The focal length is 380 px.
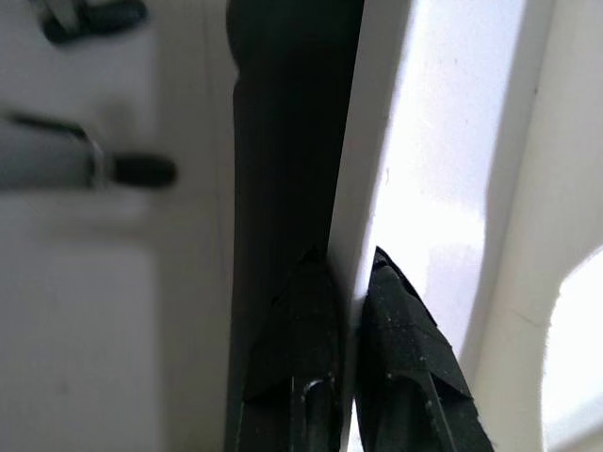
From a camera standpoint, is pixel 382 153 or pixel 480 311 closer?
pixel 382 153

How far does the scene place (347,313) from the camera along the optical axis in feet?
0.246

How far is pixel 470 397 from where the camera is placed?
0.062 meters

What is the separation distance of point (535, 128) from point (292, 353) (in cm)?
14.3

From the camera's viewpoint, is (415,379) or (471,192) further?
(471,192)

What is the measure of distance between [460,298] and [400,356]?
92 millimetres

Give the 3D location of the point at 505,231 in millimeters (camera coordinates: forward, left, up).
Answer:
(151, -81, -4)

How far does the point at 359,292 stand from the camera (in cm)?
7.4

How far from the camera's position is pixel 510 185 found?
0.149 m

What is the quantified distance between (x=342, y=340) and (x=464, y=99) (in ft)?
0.319

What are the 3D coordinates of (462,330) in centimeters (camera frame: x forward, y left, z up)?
(14.7, -6.3, -4.3)

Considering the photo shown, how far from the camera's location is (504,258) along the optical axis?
0.152 meters

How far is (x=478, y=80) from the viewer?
0.428 feet

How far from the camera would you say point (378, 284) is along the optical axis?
0.076 m

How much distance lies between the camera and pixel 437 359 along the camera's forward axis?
0.209 feet

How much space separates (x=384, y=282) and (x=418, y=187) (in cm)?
5.9

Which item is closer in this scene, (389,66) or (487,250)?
(389,66)

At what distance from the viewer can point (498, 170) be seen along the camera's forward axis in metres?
0.144

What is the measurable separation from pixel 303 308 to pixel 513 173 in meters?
0.121

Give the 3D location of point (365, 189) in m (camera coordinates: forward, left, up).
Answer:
(0.072, -0.012, 0.006)

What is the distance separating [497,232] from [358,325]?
9.9cm
